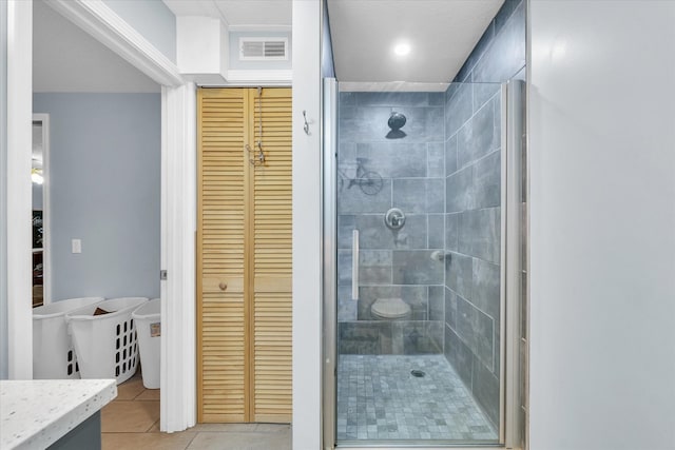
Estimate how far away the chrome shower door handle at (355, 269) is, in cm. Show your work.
Edges: (355, 229), (355, 300)
Real span ≈ 35.1 cm
Span in the image = 300 − 229 = 71 px
Focal length ≈ 330 px
Distance = focal length × real span ÷ span in the image = 330 × 35.1 ÷ 71 = 163.1 cm
